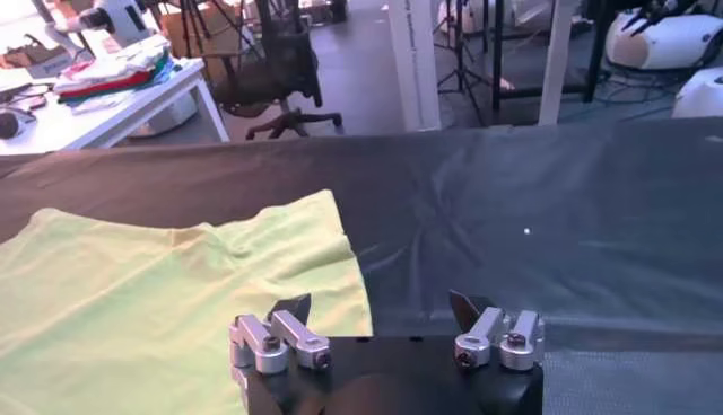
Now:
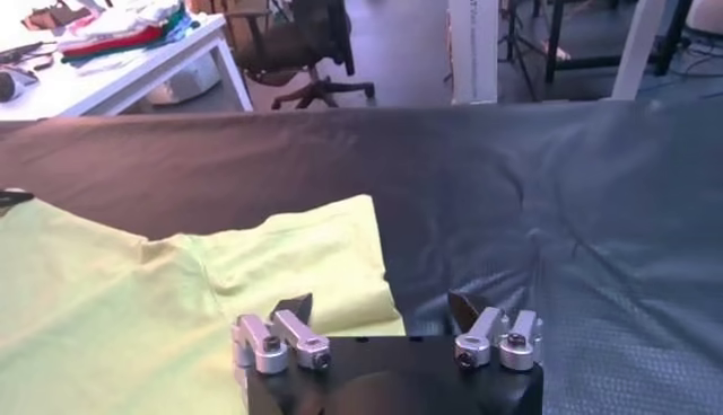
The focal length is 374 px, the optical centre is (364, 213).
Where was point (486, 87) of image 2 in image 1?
[430, 117]
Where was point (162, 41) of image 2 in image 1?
[149, 83]
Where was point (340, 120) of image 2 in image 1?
[300, 147]
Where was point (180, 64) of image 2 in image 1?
[164, 103]
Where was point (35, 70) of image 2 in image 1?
[32, 110]
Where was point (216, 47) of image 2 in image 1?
[196, 87]
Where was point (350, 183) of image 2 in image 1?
[306, 190]
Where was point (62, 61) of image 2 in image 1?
[58, 102]
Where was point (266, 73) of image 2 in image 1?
[240, 106]
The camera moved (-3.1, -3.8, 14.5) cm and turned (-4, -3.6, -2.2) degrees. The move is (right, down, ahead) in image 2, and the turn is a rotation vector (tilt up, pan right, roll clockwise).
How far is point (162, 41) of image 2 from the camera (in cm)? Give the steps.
In image 1: (149, 83)
Lens distortion: small
With the camera's turn undone = (149, 83) rotated by (4, 3.6, 2.2) degrees = (179, 50)
Parallax in x = 179 − 162 = 17 px
Pixels from centre = 179 − 364 = -185 px
Depth = (focal length × move right − pixels from centre × move ahead) ÷ parallax = (374 × (-3.1) − (-185) × 14.5) ÷ 17 = (-1159.4 − (-2682.5)) ÷ 17 = 1523.1 ÷ 17 = 89.6 cm
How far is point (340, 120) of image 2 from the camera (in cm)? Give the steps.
In image 1: (300, 147)
Lens distortion: small
With the camera's turn undone = (300, 147) rotated by (4, 3.6, 2.2) degrees = (326, 118)
Parallax in x = 326 − 340 = -14 px
Pixels from centre = 326 − 364 = -38 px
Depth = (focal length × move right − pixels from centre × move ahead) ÷ parallax = (374 × (-3.1) − (-38) × 14.5) ÷ (-14) = (-1159.4 − (-551)) ÷ (-14) = -608.4 ÷ (-14) = 43.5 cm
